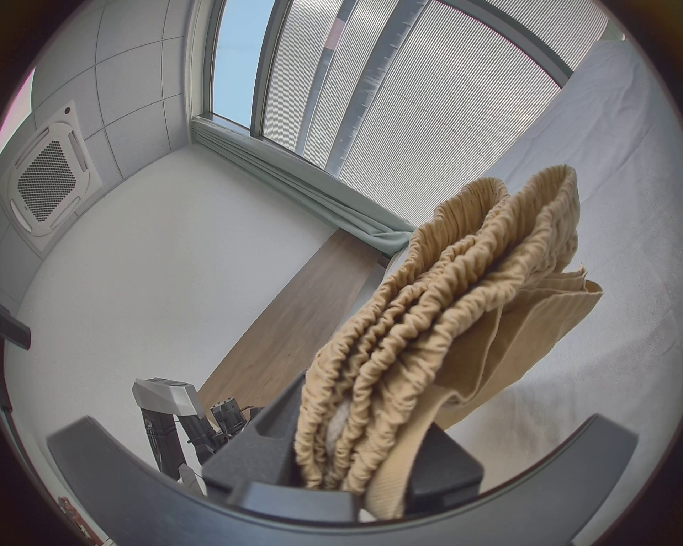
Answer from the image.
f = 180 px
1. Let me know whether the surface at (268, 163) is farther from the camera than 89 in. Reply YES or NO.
NO
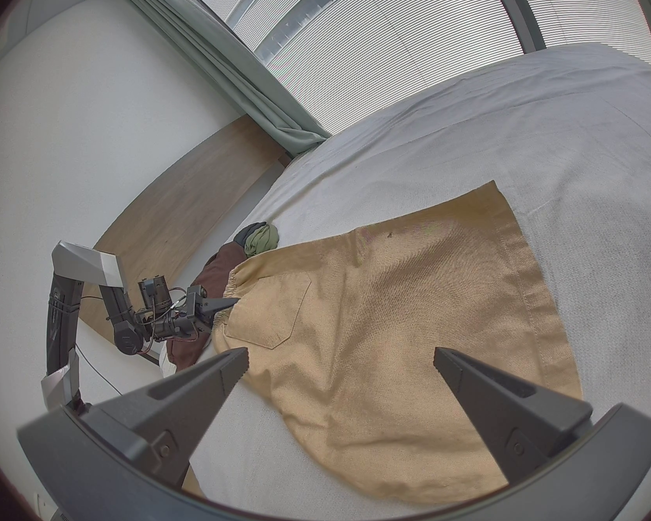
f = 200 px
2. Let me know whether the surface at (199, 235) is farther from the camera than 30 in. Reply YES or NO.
YES
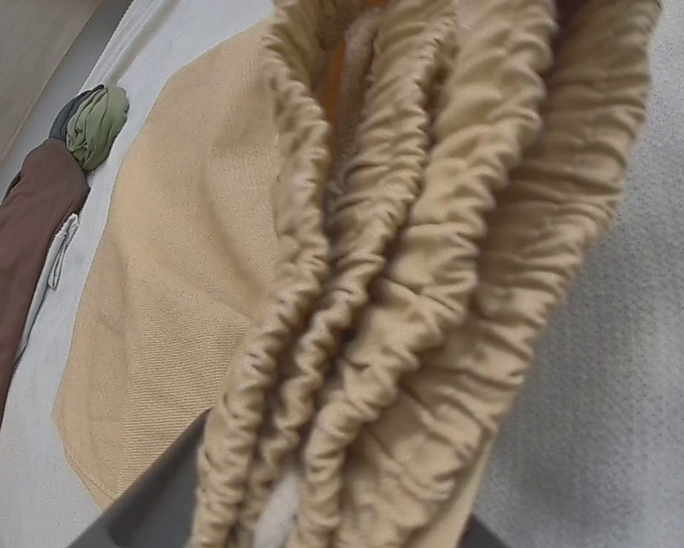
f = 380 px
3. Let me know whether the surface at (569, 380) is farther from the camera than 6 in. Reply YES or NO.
NO
